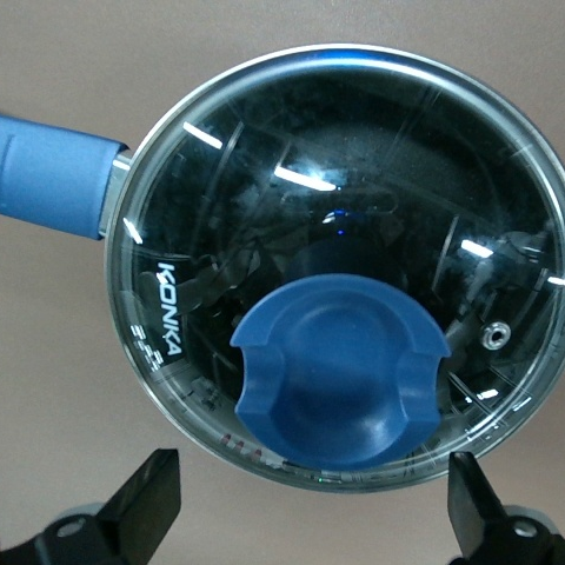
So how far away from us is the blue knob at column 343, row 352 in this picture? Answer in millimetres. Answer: 124 mm
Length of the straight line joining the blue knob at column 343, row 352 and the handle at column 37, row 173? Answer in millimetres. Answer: 124 mm
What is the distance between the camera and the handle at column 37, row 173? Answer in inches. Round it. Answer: 6 in
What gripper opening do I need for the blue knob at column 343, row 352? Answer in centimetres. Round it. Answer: 5 cm
